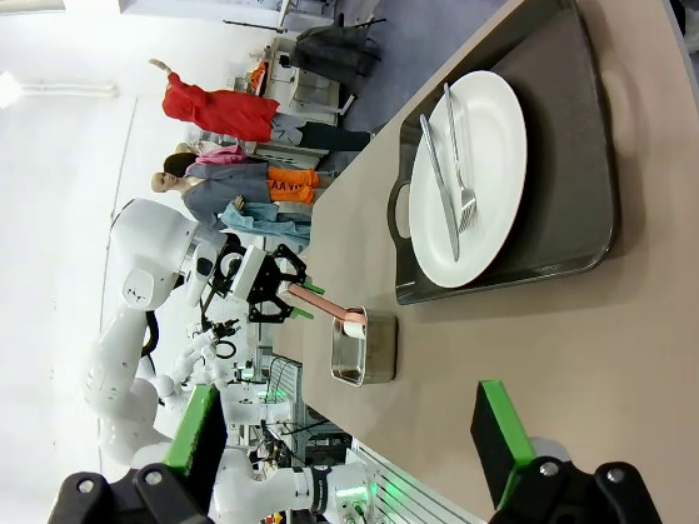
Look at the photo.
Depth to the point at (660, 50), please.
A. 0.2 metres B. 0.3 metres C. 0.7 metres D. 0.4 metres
B

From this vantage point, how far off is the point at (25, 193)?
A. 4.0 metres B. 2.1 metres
A

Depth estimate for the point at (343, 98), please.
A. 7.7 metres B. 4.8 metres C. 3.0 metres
B

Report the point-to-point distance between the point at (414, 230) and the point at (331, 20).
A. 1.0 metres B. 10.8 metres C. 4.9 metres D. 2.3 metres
C

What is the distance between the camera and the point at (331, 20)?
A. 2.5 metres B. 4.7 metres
B

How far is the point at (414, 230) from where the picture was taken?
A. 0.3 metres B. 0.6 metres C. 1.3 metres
B

